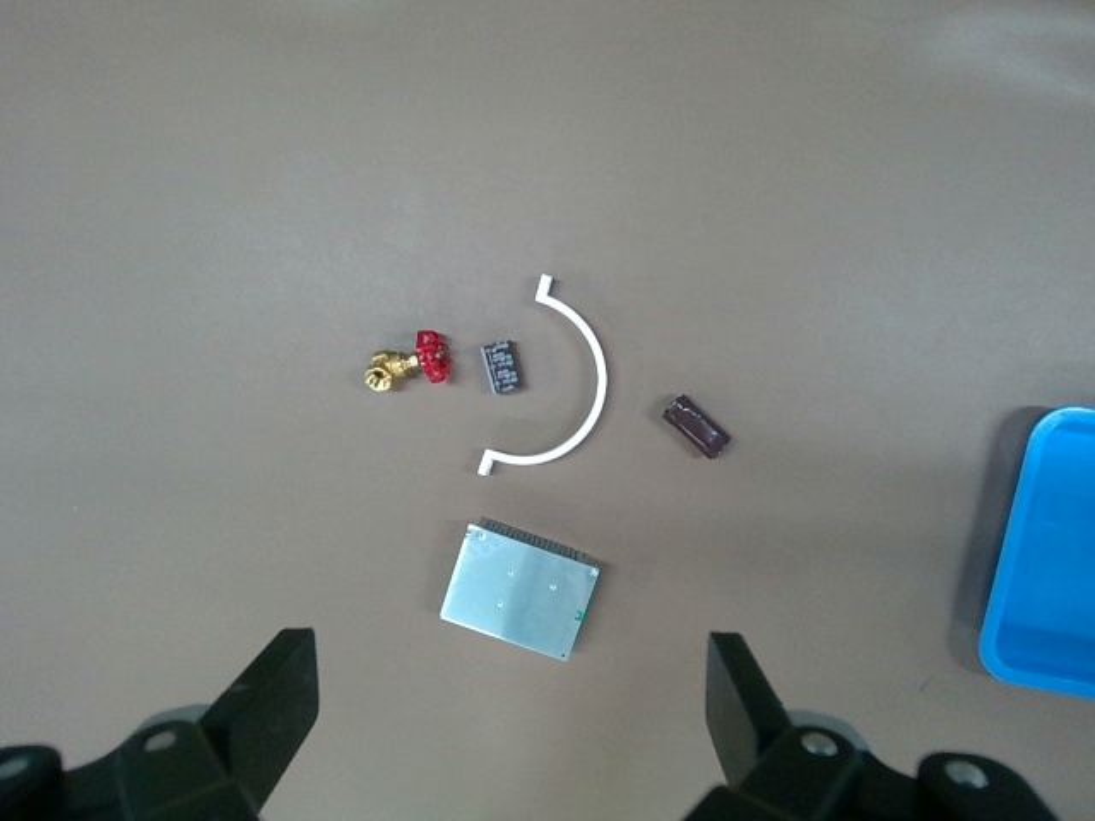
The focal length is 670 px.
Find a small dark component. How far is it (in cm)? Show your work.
Position in the image: (681, 414)
Endpoints: (671, 403), (722, 450)
Span in the image = sqrt((722 - 671)^2 + (450 - 403)^2) = 69 px
Physical span: about 6.5 cm
Distance = focal length * physical span / span in the image = 670 * 6.5 / 69 = 63.1 cm
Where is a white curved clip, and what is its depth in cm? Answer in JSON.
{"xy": [544, 298], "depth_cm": 61.8}
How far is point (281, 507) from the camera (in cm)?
67.1
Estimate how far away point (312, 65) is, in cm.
62.6
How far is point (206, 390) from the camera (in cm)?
66.4
